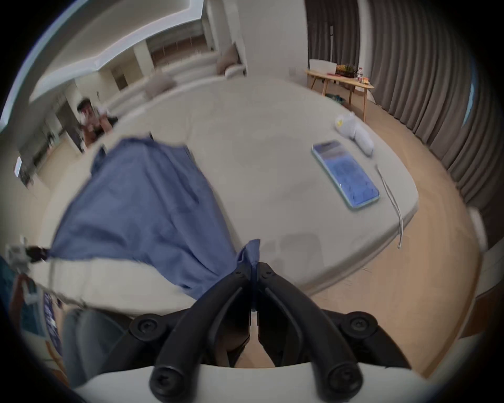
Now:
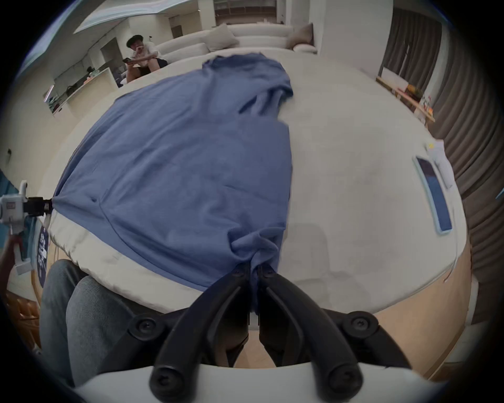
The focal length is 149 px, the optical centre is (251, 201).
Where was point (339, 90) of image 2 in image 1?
[239, 116]
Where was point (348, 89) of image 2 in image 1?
[249, 110]
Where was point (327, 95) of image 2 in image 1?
[225, 130]
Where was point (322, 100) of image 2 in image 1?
[218, 138]
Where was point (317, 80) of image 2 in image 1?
[222, 114]
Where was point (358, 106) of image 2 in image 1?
[253, 126]
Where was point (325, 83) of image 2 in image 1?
[227, 115]
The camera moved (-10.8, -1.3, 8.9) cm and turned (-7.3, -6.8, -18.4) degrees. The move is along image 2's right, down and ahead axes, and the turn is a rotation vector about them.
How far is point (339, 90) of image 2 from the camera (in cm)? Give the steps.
In image 1: (239, 116)
Lens distortion: too large to triangulate
Depth ≈ 23.3 cm
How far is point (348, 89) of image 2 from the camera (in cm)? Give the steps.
In image 1: (249, 110)
Lens distortion: too large to triangulate
Depth ≈ 24.0 cm
